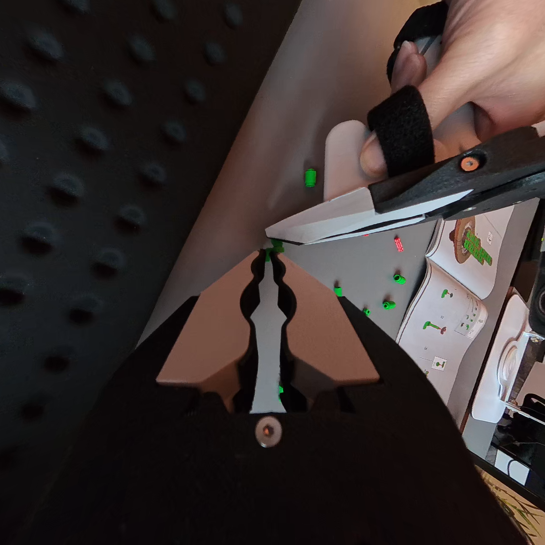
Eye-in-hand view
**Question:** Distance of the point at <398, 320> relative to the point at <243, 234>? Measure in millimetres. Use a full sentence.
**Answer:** The distance from the point at <243, 234> to the point at <398, 320> is 201 millimetres.

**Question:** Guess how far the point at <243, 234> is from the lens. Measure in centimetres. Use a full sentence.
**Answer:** In this image, the depth of the point at <243, 234> is roughly 15.1 centimetres.

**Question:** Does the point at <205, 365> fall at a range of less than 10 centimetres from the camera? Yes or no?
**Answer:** Yes

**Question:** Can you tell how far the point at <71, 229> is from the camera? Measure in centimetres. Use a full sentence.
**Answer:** The range from the camera to the point at <71, 229> is 9.3 centimetres.

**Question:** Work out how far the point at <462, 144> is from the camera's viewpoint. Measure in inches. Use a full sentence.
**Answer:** Seen from the camera, the point at <462, 144> lies at a depth of 4.7 inches.

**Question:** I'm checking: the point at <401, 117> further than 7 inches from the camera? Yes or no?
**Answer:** No

